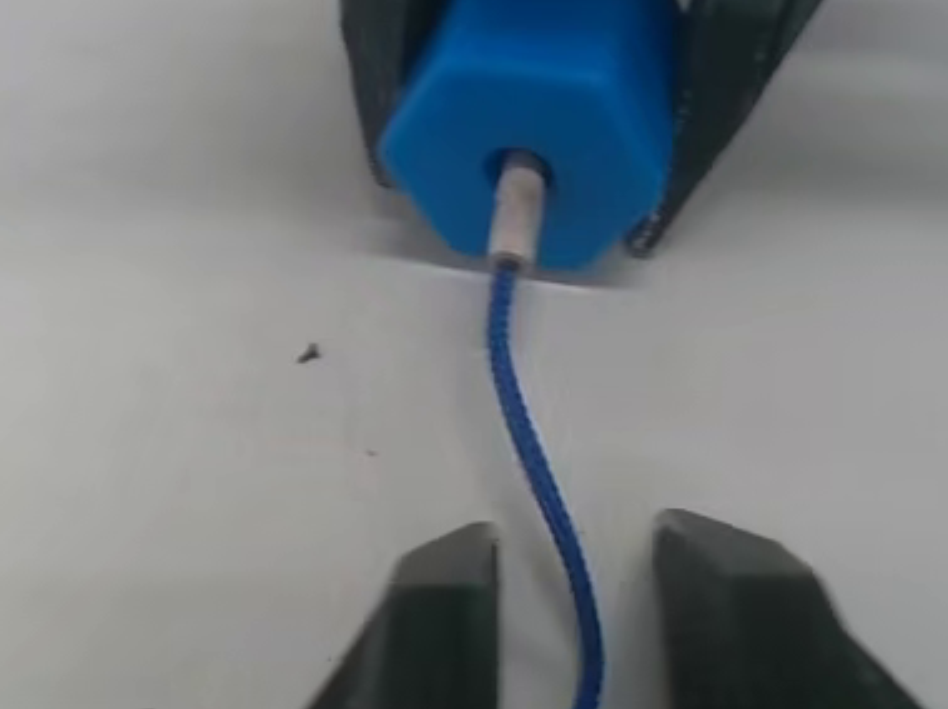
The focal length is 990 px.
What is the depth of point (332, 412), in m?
0.112
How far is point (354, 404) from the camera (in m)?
0.112
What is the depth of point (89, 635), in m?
0.102
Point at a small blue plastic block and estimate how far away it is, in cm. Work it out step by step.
Pixel: (550, 53)
Opposite edges: (420, 60), (669, 105)
Apparent size = sqrt((669 - 420)^2 + (105 - 60)^2) = 253 px
Actual size: about 2.7 cm
Distance = focal length * actual size / apparent size = 990 * 2.7 / 253 = 10.6 cm
